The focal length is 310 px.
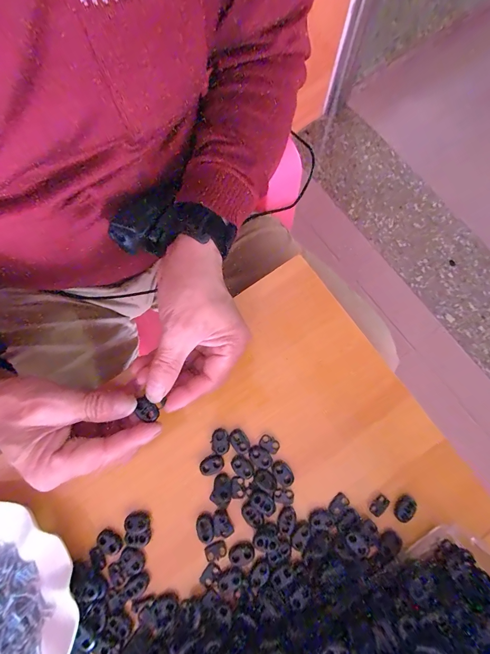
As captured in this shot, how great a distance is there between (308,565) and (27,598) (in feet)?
0.755

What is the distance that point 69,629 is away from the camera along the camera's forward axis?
23.6 centimetres

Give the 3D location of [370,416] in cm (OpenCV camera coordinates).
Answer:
(12.2, 8.6, 29.6)

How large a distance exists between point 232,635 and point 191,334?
9.40 inches

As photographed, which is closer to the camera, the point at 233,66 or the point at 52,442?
the point at 52,442

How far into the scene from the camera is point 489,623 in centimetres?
21.7

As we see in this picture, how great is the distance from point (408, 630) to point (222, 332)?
25.7 centimetres

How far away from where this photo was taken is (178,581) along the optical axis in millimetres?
262

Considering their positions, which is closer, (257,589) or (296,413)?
(257,589)

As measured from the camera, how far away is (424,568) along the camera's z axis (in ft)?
0.796

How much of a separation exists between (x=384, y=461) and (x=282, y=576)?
5.15 inches

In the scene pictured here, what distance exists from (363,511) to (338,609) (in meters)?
0.072

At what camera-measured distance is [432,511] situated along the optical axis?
0.259 meters

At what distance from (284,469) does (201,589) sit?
119 millimetres

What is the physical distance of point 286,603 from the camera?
245 mm

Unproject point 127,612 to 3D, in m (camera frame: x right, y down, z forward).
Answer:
(-0.097, 0.236, 0.253)

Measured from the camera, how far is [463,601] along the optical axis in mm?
227

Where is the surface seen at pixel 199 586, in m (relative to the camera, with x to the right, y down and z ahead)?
(-0.039, 0.219, 0.259)

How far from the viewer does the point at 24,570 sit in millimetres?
255

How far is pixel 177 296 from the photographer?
223 mm
